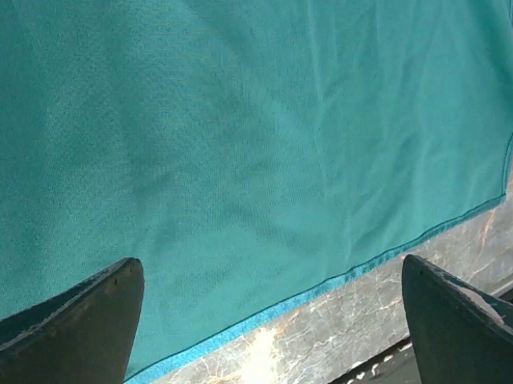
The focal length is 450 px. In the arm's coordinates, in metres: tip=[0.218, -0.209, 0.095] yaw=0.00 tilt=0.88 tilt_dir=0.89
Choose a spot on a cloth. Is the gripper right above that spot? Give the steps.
Cloth: pixel (240, 121)
Spot straight below the gripper: (161, 217)
Offset right in the picture ≈ 0.045 m
Offset up in the picture ≈ 0.044 m
Picture right, in the arm's axes = (cos(yaw), sin(yaw)) = (cos(0.00), sin(0.00)) = (1.000, 0.000)
Picture up, in the arm's axes = (-sin(yaw), cos(yaw)) = (0.000, 1.000)
Move = offset right × picture right + offset up × picture up = 0.045 × (1.000, 0.000) + 0.044 × (0.000, 1.000) = (0.045, 0.044) m
New position = tip + move = (0.218, -0.209) + (0.045, 0.044) = (0.263, -0.165) m
Distance to move = √(0.045² + 0.044²) = 0.063 m
Lined up (within 0.02 m)? 0.063 ≥ 0.02, so no
